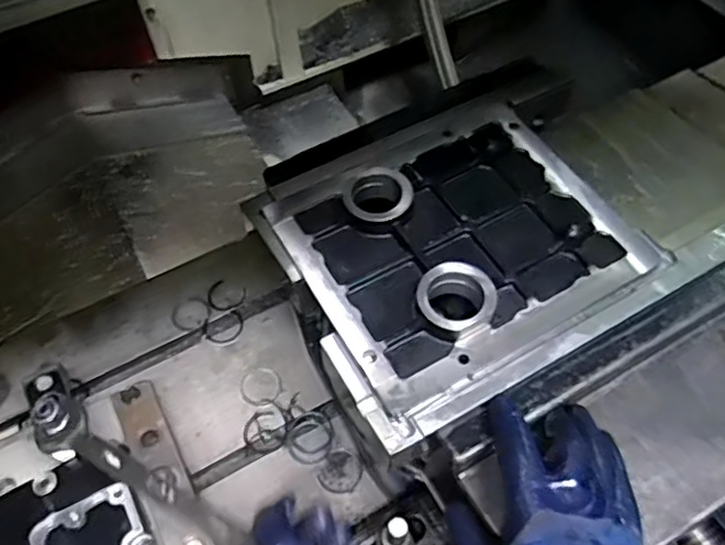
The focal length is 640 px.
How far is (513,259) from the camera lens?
501 millimetres

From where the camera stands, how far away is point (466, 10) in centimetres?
149.1

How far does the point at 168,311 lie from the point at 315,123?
2.454ft

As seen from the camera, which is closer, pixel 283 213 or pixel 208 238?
pixel 283 213

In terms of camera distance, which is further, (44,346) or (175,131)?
(175,131)

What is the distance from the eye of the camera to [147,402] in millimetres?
631

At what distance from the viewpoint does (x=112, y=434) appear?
60.9 centimetres

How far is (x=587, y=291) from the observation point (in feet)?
1.593

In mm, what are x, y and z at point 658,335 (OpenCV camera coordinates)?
(218, 47, 473)

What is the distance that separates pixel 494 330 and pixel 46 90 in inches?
40.65

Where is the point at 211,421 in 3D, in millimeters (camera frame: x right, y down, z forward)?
(-151, 149, 642)

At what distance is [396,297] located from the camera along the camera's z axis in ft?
1.589

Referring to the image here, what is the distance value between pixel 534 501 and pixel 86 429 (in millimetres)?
358

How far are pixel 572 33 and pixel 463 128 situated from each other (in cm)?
119.7

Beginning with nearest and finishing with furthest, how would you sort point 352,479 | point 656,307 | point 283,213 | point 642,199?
1. point 656,307
2. point 283,213
3. point 352,479
4. point 642,199

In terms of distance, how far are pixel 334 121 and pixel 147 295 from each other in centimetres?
75.6

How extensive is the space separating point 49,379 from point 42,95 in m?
0.754

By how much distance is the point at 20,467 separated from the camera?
59.6 cm

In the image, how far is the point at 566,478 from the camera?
0.393 metres

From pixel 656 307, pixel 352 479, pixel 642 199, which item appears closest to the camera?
pixel 656 307

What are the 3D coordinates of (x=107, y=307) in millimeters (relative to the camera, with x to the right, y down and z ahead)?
(-284, 38, 712)

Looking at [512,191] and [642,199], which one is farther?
[642,199]

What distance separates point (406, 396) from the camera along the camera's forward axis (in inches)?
17.49
